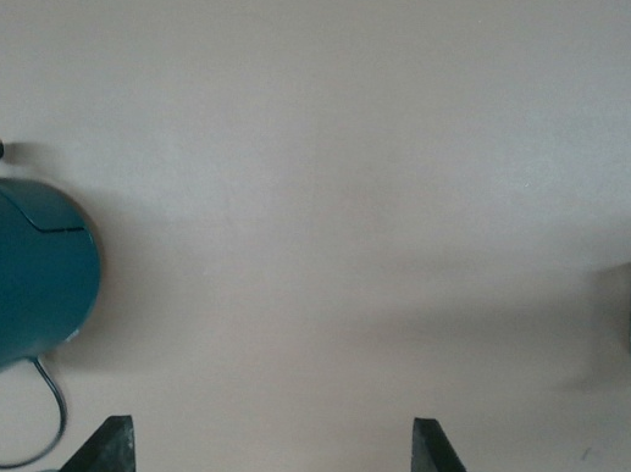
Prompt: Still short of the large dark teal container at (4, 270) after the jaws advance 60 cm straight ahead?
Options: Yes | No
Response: No

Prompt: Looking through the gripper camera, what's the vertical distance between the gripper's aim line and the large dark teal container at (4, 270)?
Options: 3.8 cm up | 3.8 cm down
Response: 3.8 cm up

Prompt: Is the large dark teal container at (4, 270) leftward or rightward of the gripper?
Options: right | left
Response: left

